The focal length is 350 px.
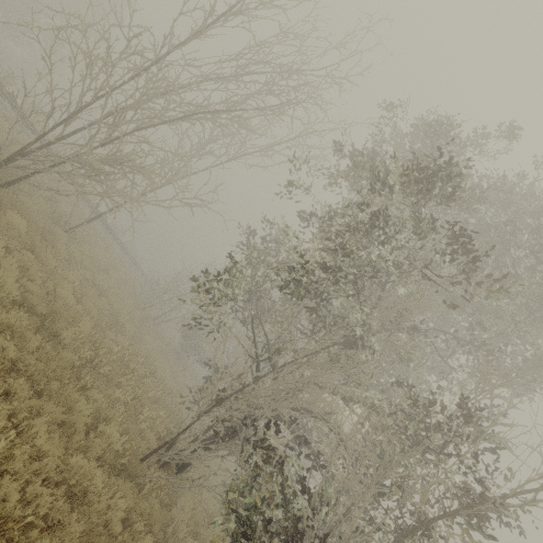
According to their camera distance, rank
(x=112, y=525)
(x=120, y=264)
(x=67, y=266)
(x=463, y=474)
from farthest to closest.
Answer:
(x=120, y=264) > (x=67, y=266) > (x=463, y=474) > (x=112, y=525)

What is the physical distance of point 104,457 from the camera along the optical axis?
776 centimetres

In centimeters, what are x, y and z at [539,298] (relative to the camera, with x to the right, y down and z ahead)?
(780, 76, 1005)

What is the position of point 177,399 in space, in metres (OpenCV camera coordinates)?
(-4.36, 5.90, 17.03)

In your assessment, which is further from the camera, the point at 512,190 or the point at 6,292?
the point at 512,190

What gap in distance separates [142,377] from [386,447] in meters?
9.69

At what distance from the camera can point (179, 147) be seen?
17.3 metres

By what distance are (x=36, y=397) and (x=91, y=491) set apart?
1885 mm

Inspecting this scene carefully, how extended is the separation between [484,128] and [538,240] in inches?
195

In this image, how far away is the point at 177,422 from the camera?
13985 mm

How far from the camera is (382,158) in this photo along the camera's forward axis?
12.0m

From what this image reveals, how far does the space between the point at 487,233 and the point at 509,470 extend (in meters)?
6.76

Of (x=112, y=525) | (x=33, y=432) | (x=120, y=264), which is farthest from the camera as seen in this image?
(x=120, y=264)

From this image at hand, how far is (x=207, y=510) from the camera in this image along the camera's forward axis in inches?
466

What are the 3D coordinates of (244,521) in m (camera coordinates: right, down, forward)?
(-0.51, 4.80, 7.22)

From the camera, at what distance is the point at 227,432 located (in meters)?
11.4

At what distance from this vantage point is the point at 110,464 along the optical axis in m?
7.90

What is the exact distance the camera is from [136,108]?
12248 mm

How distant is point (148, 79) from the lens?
11556 mm

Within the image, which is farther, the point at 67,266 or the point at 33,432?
the point at 67,266

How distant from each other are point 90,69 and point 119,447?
11.5 meters
